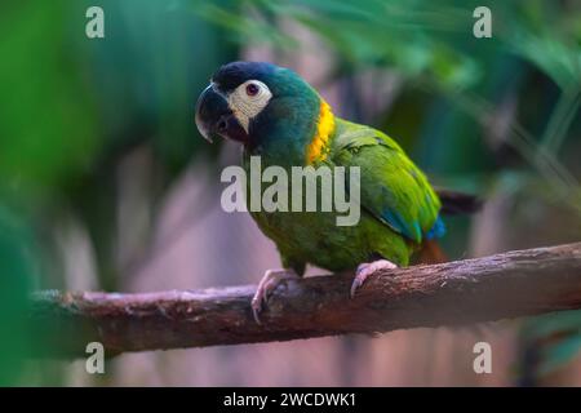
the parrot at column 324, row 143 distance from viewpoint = 67.2 centimetres
